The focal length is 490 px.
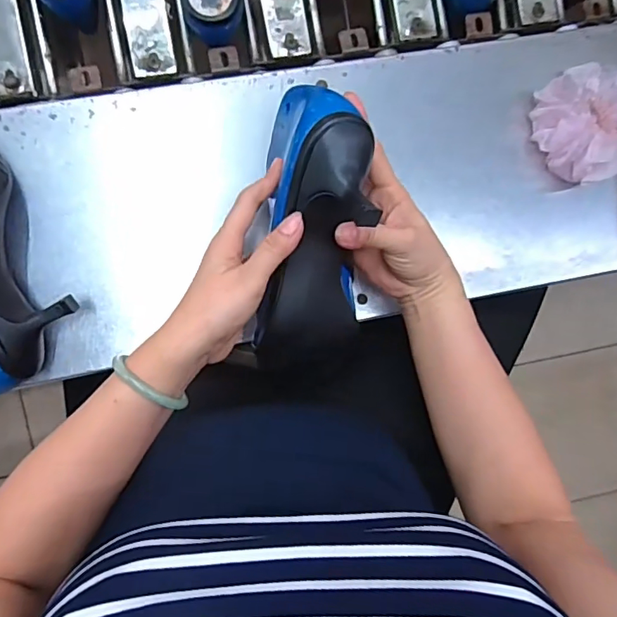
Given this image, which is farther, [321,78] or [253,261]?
[321,78]

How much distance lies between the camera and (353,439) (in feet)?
1.312

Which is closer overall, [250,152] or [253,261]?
[253,261]

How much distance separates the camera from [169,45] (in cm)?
47.8

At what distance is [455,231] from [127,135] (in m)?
0.323

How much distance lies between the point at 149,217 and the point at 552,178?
40.0cm

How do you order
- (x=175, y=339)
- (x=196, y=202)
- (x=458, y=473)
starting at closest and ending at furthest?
1. (x=175, y=339)
2. (x=458, y=473)
3. (x=196, y=202)

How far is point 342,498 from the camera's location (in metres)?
0.367

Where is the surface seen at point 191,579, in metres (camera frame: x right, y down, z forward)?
(-0.059, 0.138, 0.243)

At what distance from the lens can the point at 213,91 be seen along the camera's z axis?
0.457m

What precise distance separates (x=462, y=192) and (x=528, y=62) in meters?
0.147

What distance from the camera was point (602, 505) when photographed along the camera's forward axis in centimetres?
142.8

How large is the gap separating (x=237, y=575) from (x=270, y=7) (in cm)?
50.0

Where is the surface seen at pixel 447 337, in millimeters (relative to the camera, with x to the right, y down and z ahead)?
(115, 25, 415)

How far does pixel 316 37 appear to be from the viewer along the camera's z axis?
0.510 metres

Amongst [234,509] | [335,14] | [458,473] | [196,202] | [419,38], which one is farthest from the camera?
[335,14]

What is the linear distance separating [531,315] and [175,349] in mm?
421

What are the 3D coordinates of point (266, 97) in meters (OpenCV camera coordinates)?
(-0.040, -0.195, 0.466)

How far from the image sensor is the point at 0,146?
0.424 m

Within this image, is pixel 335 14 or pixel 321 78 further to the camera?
pixel 335 14

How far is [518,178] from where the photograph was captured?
0.517 meters

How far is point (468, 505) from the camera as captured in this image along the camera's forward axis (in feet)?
1.354

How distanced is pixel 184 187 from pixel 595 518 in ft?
4.989
